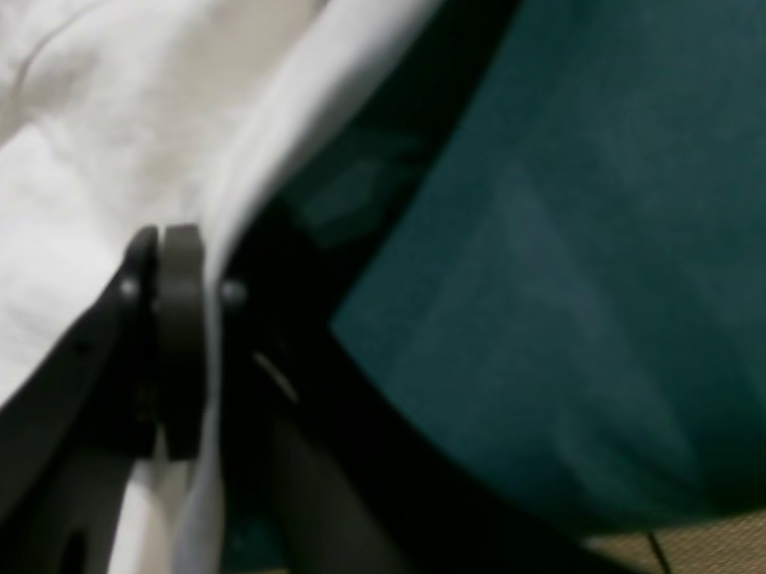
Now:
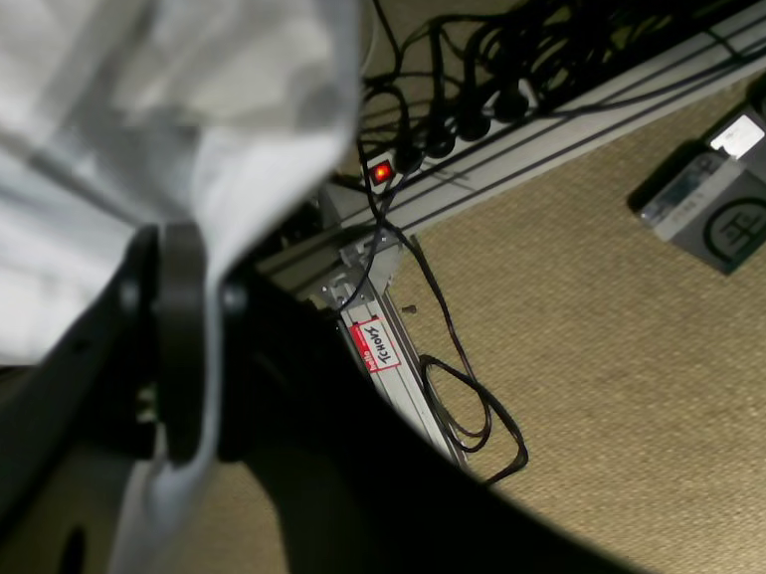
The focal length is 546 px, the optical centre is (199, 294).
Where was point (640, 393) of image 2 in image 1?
out of view
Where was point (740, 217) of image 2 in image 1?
out of view
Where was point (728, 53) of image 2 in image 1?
out of view
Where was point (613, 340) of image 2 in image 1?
out of view
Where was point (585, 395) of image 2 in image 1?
out of view
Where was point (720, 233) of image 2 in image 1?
out of view
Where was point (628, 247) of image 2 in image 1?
out of view
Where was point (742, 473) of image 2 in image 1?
out of view
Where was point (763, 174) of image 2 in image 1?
out of view
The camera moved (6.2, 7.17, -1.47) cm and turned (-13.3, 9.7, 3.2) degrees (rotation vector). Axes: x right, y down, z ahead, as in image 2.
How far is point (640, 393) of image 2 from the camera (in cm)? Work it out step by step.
Match in image 1: out of view, so can't triangulate
Depth: about 66.8 cm
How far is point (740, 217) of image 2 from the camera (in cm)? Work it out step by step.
Match in image 1: out of view, so can't triangulate
Depth: about 56.0 cm
